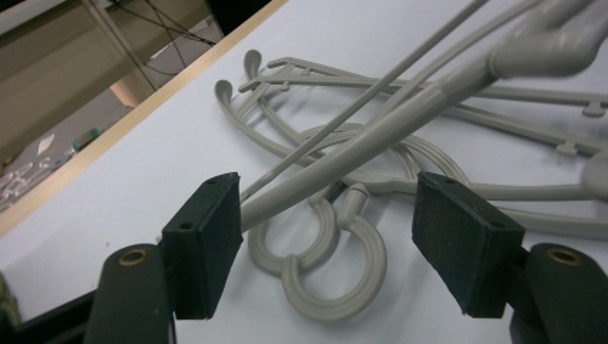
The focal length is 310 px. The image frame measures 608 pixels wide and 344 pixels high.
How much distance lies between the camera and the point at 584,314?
5.2 cm

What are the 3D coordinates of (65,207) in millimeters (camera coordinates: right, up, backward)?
(-247, -36, -319)

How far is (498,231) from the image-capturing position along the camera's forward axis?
0.070 m

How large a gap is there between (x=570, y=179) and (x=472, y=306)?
0.547 ft

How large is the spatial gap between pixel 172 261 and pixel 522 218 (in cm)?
18.2

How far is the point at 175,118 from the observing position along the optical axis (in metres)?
0.375

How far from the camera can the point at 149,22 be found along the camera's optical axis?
1496 millimetres

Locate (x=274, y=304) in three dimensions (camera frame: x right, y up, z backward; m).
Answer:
(-0.018, -0.080, -0.189)

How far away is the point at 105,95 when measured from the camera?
2.037 metres

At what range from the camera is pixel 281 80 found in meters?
0.329

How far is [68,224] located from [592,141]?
42.6 centimetres

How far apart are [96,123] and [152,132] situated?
1882 mm

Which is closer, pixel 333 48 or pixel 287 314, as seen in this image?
pixel 287 314

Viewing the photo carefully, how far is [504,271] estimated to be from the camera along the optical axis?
0.072 m

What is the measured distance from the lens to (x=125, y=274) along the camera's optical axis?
6.2 centimetres

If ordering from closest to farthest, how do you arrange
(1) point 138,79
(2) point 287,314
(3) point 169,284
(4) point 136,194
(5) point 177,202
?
(3) point 169,284, (2) point 287,314, (5) point 177,202, (4) point 136,194, (1) point 138,79

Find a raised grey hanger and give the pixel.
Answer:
(373, 139)

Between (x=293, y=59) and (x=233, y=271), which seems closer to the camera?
(x=233, y=271)
